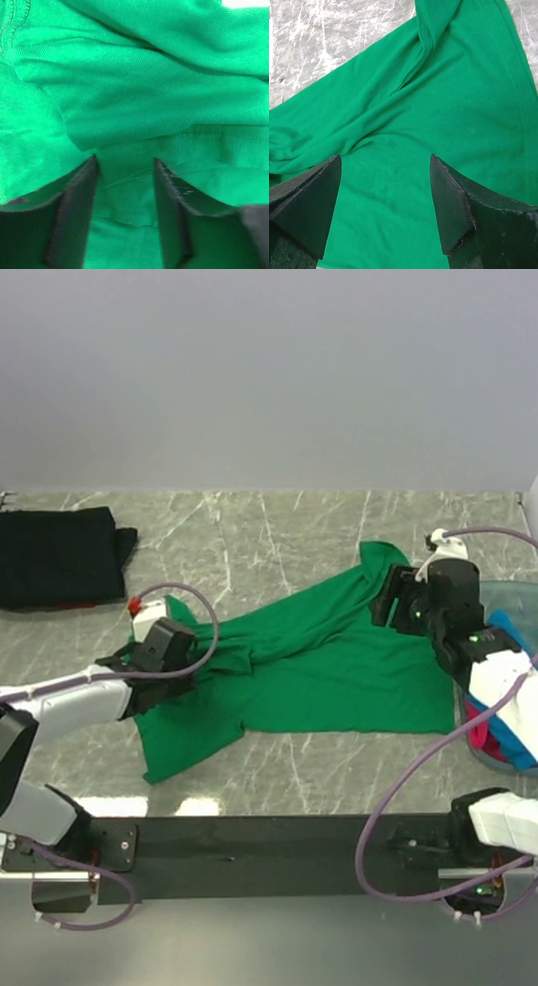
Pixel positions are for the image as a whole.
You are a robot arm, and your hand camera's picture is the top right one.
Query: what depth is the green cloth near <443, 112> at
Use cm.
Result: 27.5
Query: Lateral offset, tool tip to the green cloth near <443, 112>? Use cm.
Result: 6.8 right
